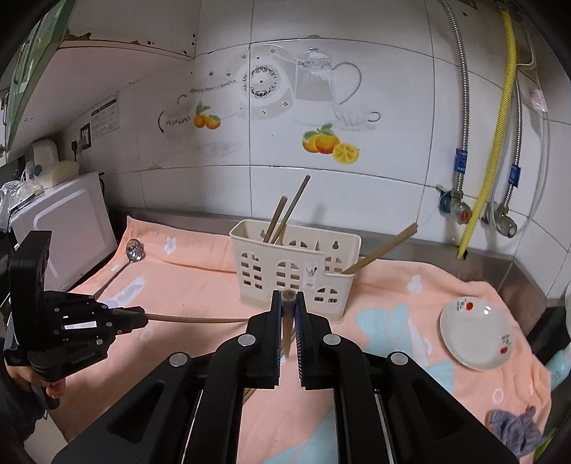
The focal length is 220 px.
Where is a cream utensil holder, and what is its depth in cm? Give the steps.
Location: (296, 266)
Opposite edges: (233, 257), (353, 279)
Size in the image = sqrt((353 - 233)^2 + (279 - 257)^2) = 122 px
Real size ≈ 18.8 cm
Depth = focal length * real size / size in the image = 220 * 18.8 / 122 = 33.9 cm
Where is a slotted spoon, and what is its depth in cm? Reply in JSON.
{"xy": [135, 251], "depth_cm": 49.0}
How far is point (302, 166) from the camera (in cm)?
37.7
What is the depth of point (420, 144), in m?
0.299
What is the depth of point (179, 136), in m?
0.399
